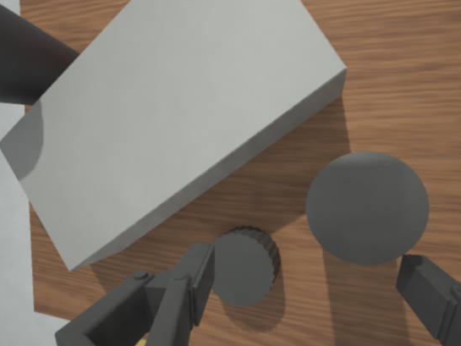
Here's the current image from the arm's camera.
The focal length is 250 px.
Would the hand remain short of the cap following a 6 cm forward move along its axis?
nope

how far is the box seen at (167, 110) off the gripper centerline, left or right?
8.5 cm left

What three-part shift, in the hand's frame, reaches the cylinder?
2.2 cm right, then 3.5 cm up, then 1.1 cm back

